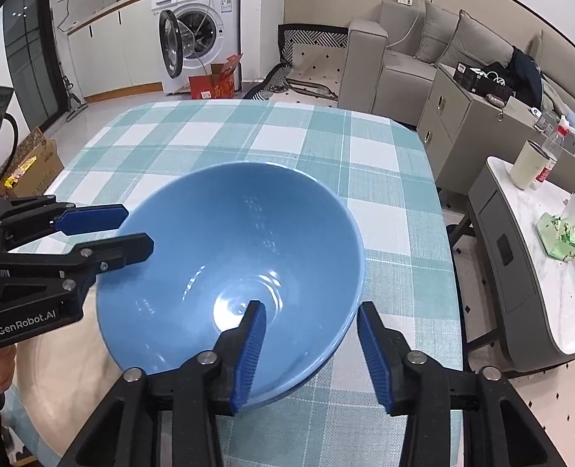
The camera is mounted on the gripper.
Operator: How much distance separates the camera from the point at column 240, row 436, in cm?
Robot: 16.0 centimeters
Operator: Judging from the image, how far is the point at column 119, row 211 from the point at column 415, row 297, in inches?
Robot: 10.9 inches
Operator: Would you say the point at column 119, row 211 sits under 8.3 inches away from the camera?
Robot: Yes
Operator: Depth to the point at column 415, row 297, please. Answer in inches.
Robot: 9.2 inches
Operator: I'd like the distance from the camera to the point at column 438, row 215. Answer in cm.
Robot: 30.2 centimeters
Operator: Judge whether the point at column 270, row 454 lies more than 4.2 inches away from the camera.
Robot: Yes
